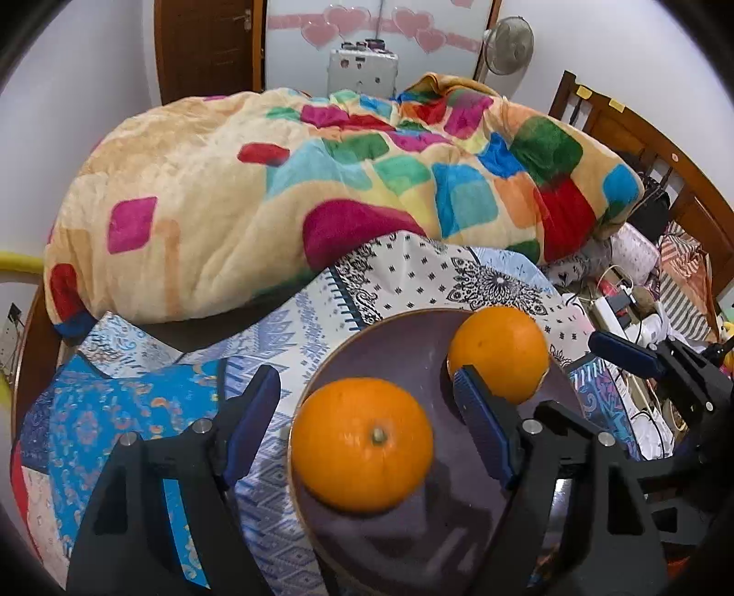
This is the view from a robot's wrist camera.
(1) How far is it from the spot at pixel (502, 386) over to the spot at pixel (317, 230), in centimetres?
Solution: 23.4 centimetres
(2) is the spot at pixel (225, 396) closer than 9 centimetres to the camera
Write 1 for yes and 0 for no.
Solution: 0
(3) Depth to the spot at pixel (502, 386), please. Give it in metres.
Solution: 0.142 metres
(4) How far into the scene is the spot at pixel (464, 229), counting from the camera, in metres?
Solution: 0.397 metres
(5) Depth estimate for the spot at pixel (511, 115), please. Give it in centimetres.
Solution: 48.9 centimetres
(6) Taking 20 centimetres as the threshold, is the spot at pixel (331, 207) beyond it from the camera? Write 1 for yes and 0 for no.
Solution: 1
